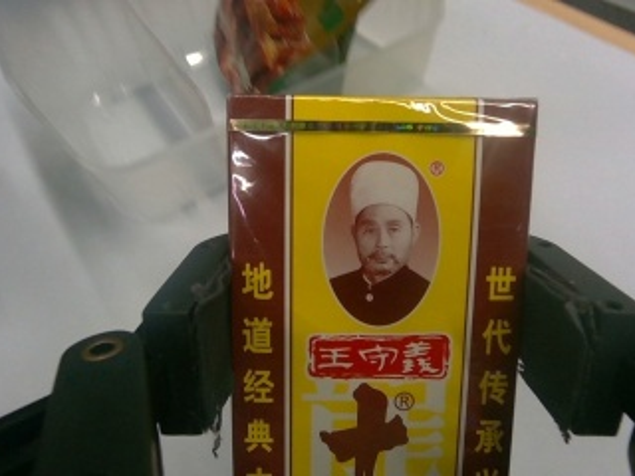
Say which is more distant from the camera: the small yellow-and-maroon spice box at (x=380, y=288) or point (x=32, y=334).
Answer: point (x=32, y=334)
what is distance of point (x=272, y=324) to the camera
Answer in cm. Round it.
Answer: 8 centimetres
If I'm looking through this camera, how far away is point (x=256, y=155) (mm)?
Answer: 80 millimetres
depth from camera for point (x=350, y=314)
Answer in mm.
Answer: 83 millimetres
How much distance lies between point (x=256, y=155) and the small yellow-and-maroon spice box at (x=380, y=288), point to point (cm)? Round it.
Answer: 3 centimetres
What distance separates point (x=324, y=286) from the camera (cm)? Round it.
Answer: 8 centimetres
